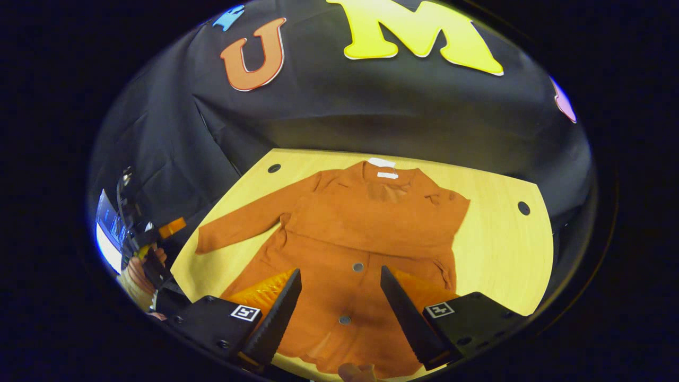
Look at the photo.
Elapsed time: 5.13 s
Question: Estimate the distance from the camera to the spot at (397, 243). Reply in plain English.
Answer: Looking through the camera, the spot at (397, 243) is about 29.9 cm away.

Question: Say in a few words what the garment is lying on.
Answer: A light wooden table

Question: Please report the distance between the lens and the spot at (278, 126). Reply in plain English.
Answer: Relative to the camera, the spot at (278, 126) sits at a depth of 54.6 cm.

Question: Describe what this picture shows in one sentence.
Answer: A wide-angle view shows a gripper's two jaws over a rust-orange buttoned garment spread on a light wooden table, with large colourful letters on a black cloth behind it.

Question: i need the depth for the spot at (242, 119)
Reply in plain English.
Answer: The distance between the lens and the spot at (242, 119) is 55.0 cm.

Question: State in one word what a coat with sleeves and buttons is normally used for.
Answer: Wearing

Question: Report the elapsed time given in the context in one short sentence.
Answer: The elapsed time is 5.13 s.

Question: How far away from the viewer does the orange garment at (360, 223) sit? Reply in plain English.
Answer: In camera coordinates, the orange garment at (360, 223) has a depth of 35.1 cm.

